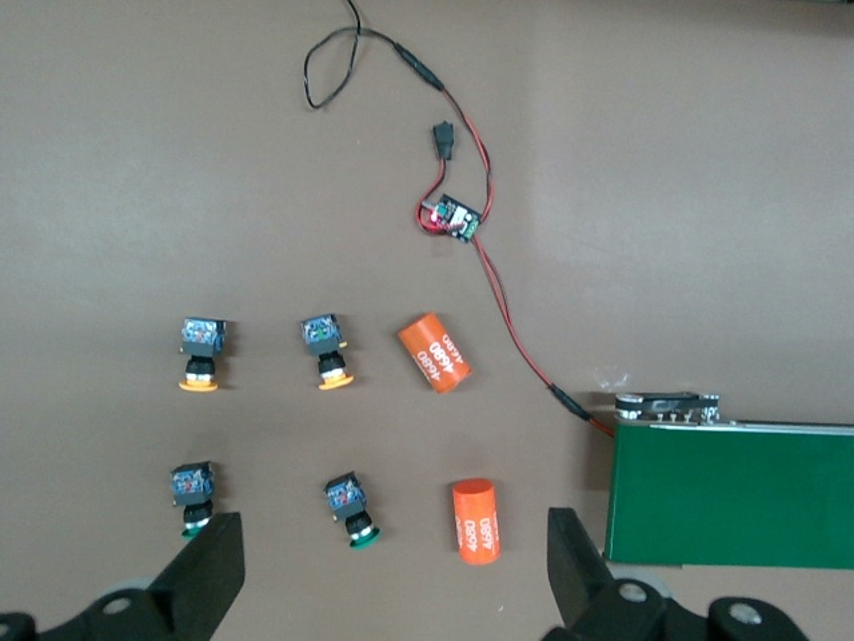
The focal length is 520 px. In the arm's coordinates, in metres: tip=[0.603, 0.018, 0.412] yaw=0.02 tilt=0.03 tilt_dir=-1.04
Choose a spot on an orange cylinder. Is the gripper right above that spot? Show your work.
Orange cylinder: pixel (429, 341)
Going straight down, the gripper lands at: (416, 344)
Error right in the picture ≈ 0.014 m
Error up in the picture ≈ 0.003 m
Picture right, in the arm's axes = (cos(yaw), sin(yaw)) = (cos(0.02), sin(0.02)) = (1.000, 0.020)
Picture up, in the arm's axes = (-sin(yaw), cos(yaw)) = (-0.020, 1.000)
Move = error right × picture right + error up × picture up = 0.014 × (1.000, 0.020) + 0.003 × (-0.020, 1.000) = (0.014, 0.003) m
Goal = tip + move = (0.603, 0.018) + (0.014, 0.003) = (0.617, 0.021) m
Distance to move = √(0.014² + 0.003²) = 0.014 m
Lined up (within 0.02 m)? 0.014 < 0.02, so yes
